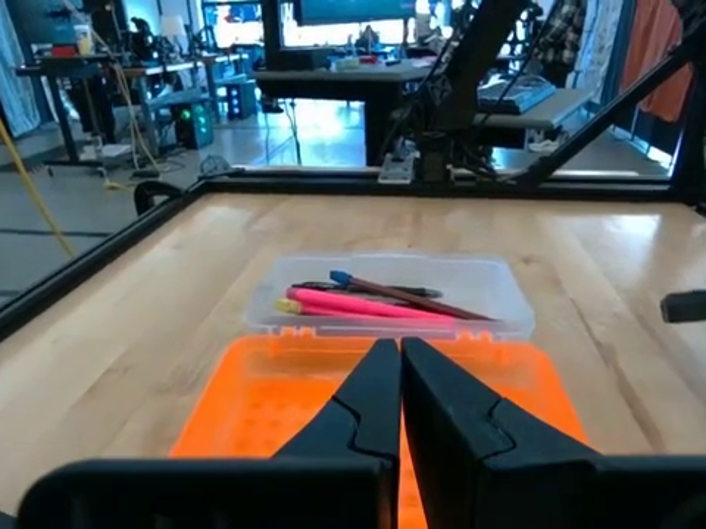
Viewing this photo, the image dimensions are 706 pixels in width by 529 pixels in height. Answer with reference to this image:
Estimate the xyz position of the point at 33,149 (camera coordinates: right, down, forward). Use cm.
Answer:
(-290.4, -104.8, 427.9)

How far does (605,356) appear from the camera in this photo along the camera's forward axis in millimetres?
361

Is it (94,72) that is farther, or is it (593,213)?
(94,72)

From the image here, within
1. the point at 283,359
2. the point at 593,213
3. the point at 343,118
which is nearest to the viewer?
the point at 283,359

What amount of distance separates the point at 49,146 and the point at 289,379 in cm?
501.5

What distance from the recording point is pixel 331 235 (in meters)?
0.595

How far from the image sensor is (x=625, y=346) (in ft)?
1.219

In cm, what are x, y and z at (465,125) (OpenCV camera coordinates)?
(15.6, -19.3, 66.2)

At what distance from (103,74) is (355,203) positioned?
3.778m

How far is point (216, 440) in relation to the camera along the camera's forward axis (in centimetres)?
28.0

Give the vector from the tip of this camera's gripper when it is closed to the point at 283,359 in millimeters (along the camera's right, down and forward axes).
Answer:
(-60, 48, 234)

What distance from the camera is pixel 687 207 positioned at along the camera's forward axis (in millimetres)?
656

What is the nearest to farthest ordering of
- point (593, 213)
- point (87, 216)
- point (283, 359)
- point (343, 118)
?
point (283, 359) < point (593, 213) < point (87, 216) < point (343, 118)

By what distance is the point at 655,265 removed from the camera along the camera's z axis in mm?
500

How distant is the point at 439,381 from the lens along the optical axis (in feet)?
0.268

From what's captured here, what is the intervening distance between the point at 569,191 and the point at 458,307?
1.279 ft

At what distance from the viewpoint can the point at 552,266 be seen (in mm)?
503

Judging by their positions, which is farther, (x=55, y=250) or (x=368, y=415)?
(x=55, y=250)

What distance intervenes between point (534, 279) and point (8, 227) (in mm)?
3377

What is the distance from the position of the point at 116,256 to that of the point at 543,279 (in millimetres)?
471

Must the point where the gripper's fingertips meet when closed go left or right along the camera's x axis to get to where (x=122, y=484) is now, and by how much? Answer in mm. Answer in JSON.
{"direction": "left", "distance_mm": 27}

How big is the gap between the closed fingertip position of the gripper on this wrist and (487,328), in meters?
0.251

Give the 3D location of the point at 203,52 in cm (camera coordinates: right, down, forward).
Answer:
(-139.5, -198.5, 443.8)

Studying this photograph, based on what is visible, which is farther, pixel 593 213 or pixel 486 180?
pixel 486 180

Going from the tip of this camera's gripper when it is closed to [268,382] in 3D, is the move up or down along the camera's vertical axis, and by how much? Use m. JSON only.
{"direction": "down", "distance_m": 0.064}

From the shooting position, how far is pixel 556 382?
29.5 cm

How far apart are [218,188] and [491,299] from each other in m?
0.518
